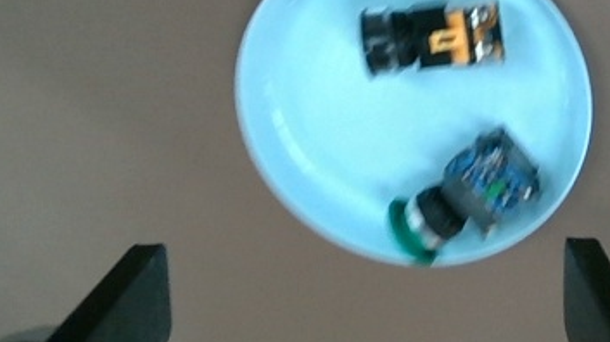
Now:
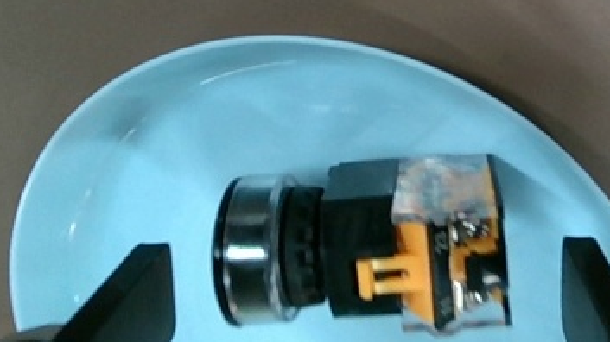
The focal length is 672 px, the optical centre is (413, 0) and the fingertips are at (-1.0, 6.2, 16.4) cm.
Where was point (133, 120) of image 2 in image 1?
out of view
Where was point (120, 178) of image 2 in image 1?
[292, 24]
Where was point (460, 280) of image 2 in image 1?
[480, 41]
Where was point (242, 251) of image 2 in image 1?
[375, 38]
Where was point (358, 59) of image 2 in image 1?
out of view
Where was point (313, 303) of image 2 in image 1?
[411, 61]
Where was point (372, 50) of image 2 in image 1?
out of view
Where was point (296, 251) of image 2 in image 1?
[400, 36]
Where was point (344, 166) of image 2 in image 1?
[417, 4]
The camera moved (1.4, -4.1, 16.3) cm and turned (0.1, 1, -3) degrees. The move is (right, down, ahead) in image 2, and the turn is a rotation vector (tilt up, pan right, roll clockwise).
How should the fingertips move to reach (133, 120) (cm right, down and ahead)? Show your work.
In image 1: out of view, so can't triangulate
Estimated depth ≈ 18.5 cm
Right of the camera = (x − centre x) × depth / focal length = (133 − 413) × 18.5 / 672 = -7.7 cm
Down from the camera = (y − centre y) × depth / focal length = (120 − 0) × 18.5 / 672 = 3.3 cm
Offset = (right, down, depth) − fingertips = (-7.7, 3.3, 18.5) − (-1.0, 6.2, 16.4) = (-6.7, -2.9, 2.1) cm
Would the fingertips close on that exact spot? no
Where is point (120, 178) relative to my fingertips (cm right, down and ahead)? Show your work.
In image 1: (292, 24)
Lens distortion: small
With the camera's turn undone = (292, 24) rotated by (-0.1, -1, 3) degrees = (279, 19)
Parallax in x = 279 − 120 = 159 px
Pixels from centre = 279 − 413 = -134 px
Depth = (focal length × move right − pixels from centre × move ahead) / parallax = (672 × 1.4 − (-134) × 16.3) / 159 = (940.8 − (-2184.2)) / 159 = 3125 / 159 = 19.7 cm
Right of the camera = (x − centre x) × depth / focal length = (120 − 413) × 19.7 / 672 = -8.6 cm
Down from the camera = (y − centre y) × depth / focal length = (178 − 0) × 19.7 / 672 = 5.2 cm
Offset = (right, down, depth) − fingertips = (-8.6, 5.2, 19.7) − (-1.0, 6.2, 16.4) = (-7.6, -1.0, 3.3) cm
Would the fingertips close on that exact spot? no
